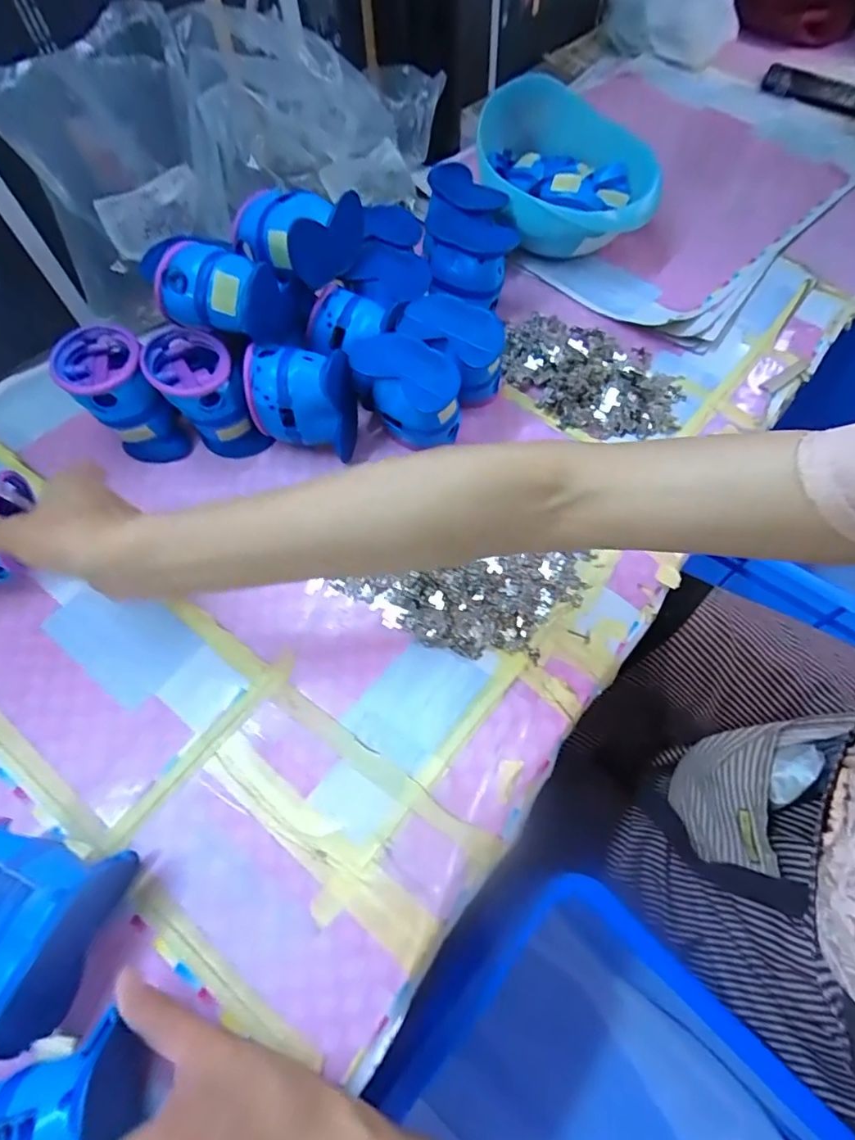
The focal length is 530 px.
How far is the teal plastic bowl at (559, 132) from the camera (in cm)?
59.3
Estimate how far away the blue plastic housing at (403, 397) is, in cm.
46.7
